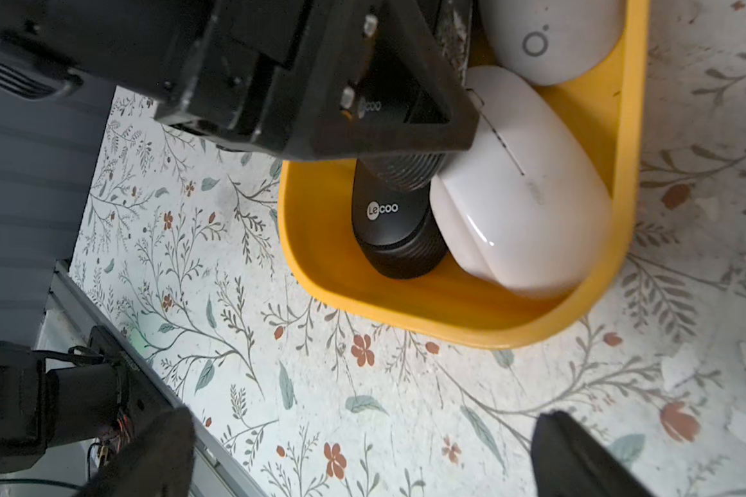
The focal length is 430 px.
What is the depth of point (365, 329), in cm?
26.4
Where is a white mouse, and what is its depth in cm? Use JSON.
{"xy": [520, 203], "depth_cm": 17.0}
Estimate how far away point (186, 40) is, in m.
0.12
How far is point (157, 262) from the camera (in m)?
0.45
